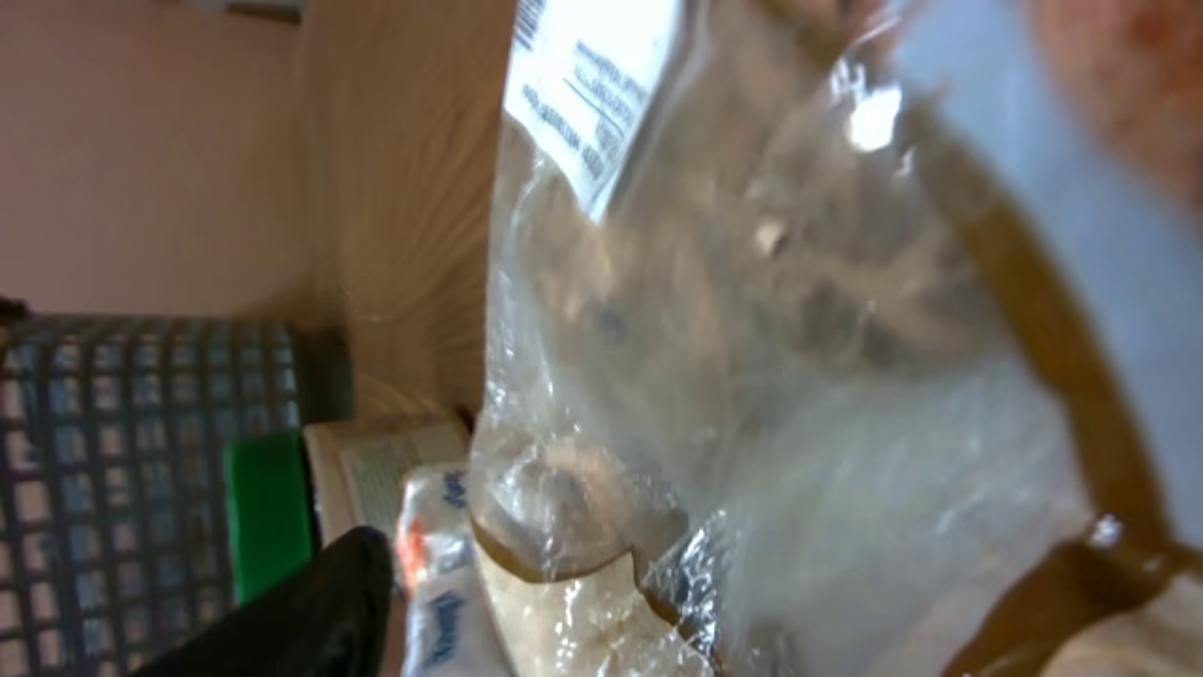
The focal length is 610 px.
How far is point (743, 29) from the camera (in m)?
0.100
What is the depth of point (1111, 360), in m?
0.060
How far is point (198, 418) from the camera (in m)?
0.469
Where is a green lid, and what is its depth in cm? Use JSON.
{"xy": [269, 506], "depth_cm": 21.7}
